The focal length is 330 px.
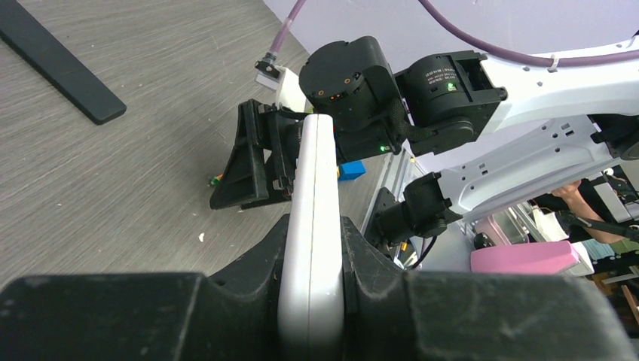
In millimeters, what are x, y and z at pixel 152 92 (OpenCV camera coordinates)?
(-209, -111, 404)

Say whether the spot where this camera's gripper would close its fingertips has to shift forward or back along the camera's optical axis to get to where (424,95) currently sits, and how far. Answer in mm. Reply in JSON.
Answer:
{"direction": "forward", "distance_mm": 135}

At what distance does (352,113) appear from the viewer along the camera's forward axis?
0.885 feet

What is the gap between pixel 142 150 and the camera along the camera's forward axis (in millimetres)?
361

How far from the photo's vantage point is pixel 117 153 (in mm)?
340

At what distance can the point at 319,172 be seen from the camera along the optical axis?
0.124 m

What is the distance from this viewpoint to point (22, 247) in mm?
255

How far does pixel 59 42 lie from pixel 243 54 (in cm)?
27.7

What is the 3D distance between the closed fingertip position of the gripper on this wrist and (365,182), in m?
0.505

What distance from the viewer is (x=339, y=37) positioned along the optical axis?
0.715 metres

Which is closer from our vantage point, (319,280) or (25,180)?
(319,280)

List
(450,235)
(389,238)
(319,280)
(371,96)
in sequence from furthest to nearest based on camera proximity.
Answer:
(450,235) → (389,238) → (371,96) → (319,280)

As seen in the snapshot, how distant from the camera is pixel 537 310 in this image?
32 mm

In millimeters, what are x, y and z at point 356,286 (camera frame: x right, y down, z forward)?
(8, 24, 75)

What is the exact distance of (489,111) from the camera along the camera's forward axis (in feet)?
0.918

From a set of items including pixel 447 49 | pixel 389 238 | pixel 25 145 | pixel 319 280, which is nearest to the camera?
pixel 319 280

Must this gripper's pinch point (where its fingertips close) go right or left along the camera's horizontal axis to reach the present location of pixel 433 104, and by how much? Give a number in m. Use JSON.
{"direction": "right", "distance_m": 0.100}

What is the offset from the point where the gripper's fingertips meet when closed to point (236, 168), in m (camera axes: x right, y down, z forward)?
(-0.085, -0.032, 0.195)

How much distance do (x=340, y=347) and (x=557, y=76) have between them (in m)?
0.325

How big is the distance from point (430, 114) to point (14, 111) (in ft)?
1.229

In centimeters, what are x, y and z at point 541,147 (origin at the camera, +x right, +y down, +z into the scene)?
(28.1, -4.3, 40.9)

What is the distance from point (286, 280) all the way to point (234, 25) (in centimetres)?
61.3

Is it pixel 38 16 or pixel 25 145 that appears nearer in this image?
pixel 25 145

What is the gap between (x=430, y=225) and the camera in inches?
19.75

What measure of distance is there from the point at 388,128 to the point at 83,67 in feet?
1.088

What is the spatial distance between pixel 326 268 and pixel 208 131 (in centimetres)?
39.5
